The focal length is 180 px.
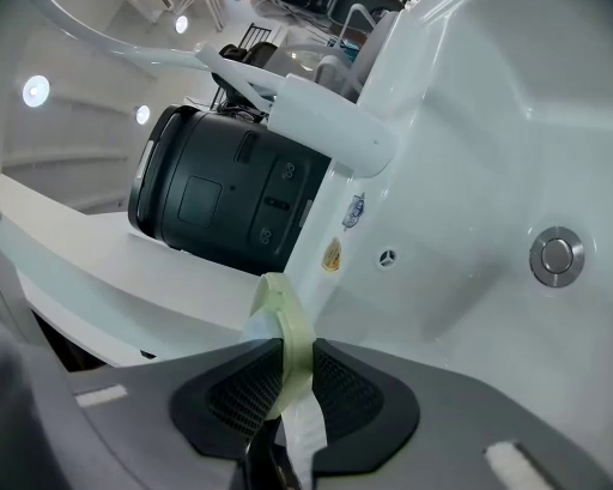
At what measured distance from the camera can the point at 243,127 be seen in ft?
1.788

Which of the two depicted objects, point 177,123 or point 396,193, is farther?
point 177,123

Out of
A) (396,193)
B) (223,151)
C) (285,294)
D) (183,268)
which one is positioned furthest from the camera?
(223,151)

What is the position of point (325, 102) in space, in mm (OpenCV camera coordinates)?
(16, -119, 130)

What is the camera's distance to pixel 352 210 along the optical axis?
0.627ft

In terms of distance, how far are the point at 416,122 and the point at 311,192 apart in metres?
0.478

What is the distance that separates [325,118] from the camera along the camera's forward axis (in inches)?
5.34

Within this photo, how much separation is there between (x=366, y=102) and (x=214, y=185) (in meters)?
0.504

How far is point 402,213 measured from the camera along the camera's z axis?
0.155m

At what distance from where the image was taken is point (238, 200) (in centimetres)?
55.6

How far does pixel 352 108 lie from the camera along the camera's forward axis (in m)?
0.136

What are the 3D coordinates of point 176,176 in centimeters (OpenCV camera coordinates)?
(-42.7, -23.1, 50.5)

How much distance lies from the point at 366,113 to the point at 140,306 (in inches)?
19.94

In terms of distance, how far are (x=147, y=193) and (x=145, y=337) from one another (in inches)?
17.57

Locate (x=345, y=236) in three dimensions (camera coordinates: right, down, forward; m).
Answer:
(0.041, -0.009, 0.191)

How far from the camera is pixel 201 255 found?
58.5cm

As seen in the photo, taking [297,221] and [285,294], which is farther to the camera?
[297,221]

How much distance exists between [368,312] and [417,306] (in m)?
0.054

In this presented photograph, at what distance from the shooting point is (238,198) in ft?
1.820

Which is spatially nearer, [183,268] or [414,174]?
[414,174]

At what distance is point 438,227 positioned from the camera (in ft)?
0.499

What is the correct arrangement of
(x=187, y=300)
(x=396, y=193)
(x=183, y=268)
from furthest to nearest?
(x=183, y=268) → (x=187, y=300) → (x=396, y=193)

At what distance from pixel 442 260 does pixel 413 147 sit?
11.0 centimetres
